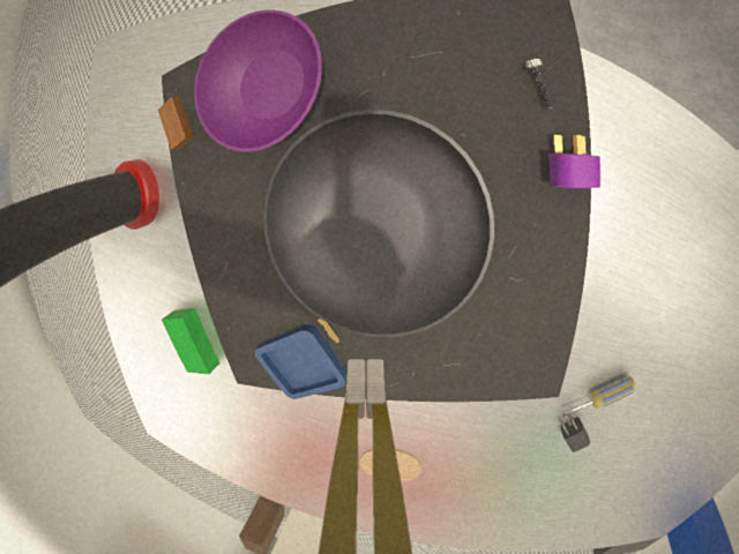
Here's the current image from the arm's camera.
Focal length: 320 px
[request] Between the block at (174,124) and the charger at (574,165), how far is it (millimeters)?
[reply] It comes to 372 millimeters.
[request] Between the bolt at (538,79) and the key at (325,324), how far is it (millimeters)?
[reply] It comes to 307 millimeters.
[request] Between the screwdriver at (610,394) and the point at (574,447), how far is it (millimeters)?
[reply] It comes to 89 millimeters.
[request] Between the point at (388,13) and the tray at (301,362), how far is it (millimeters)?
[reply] It comes to 371 millimeters.
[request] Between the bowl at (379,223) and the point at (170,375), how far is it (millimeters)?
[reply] It comes to 453 millimeters.
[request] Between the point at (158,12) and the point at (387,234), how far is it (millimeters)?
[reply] It comes to 1891 millimeters.
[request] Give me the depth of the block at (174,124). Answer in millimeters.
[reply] 263 millimeters.
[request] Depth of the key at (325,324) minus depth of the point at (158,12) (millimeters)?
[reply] About -643 millimeters.
